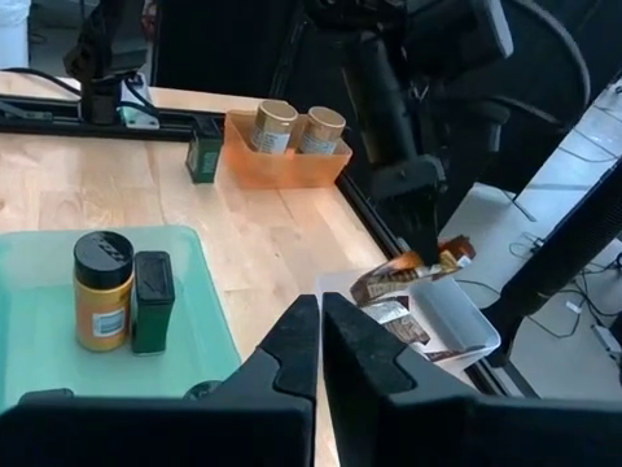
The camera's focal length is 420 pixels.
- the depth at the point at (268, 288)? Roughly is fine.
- 496 mm.
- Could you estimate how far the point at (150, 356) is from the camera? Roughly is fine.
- 382 mm.
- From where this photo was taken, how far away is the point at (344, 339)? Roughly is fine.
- 78 mm.
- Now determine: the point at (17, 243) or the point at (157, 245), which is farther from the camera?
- The point at (157, 245).
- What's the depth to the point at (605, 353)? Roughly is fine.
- 2073 mm.
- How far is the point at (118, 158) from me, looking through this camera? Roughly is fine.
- 580 mm.
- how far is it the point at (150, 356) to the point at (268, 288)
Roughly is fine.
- 160 mm.
